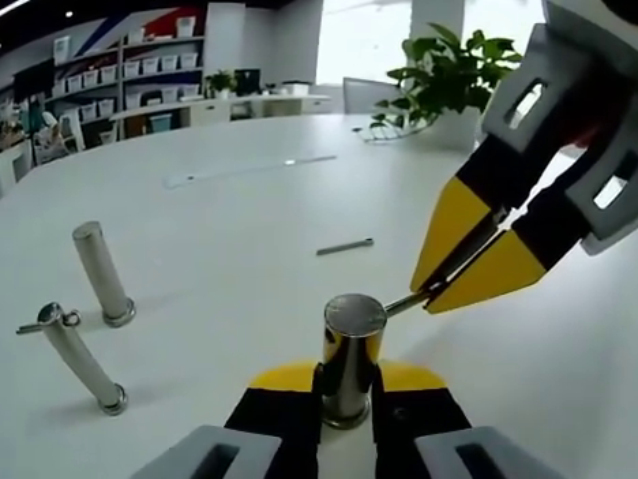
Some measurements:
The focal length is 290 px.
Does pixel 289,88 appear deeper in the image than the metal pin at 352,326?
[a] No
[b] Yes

b

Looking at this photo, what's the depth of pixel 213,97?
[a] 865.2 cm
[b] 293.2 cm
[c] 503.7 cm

b

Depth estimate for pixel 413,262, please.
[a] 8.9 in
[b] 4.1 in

a

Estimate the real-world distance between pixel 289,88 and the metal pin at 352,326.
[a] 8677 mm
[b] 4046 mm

b

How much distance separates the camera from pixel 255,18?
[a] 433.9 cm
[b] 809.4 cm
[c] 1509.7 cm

a

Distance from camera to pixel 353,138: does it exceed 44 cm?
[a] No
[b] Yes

b

